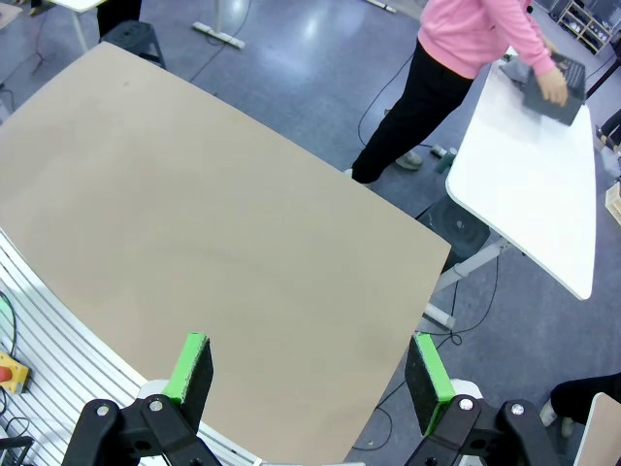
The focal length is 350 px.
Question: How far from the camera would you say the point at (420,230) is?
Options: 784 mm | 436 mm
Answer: 784 mm

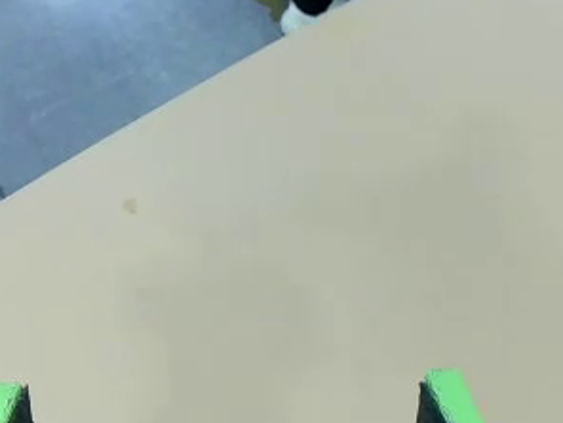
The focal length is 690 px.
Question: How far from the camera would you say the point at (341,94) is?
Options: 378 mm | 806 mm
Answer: 806 mm

